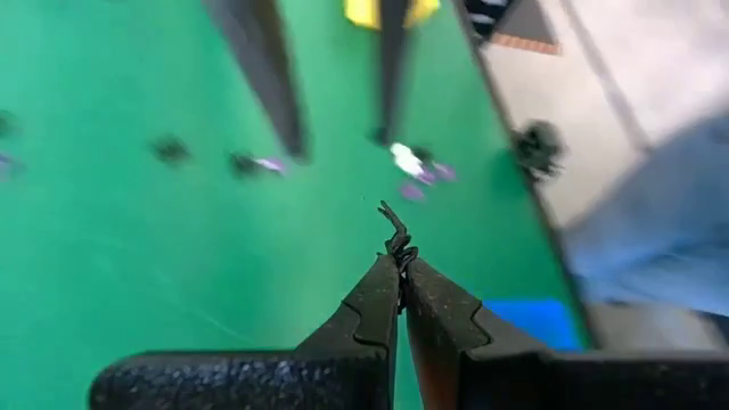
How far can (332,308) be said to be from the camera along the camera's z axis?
32.7cm

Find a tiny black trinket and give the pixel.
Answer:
(396, 237)

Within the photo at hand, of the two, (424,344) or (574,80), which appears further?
(574,80)

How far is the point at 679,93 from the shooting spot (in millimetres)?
2283

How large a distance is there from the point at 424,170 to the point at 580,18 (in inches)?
101.67

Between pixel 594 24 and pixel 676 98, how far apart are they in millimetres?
680

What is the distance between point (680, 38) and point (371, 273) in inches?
139.89

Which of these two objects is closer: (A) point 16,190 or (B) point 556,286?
(A) point 16,190

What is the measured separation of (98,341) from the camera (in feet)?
0.885

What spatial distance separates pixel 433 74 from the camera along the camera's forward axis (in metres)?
0.494

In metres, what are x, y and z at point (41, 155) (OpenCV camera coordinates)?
(-0.280, -0.045, 0.313)

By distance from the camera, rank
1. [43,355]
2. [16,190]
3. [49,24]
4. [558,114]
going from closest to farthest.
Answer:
[43,355], [16,190], [49,24], [558,114]

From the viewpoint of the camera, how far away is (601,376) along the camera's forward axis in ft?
0.116

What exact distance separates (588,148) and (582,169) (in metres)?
0.155

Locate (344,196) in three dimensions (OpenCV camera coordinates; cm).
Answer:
(-2.3, -1.2, 37.8)

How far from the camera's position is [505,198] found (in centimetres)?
43.8

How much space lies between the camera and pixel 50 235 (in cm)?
29.0

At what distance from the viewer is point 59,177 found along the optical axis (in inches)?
12.18
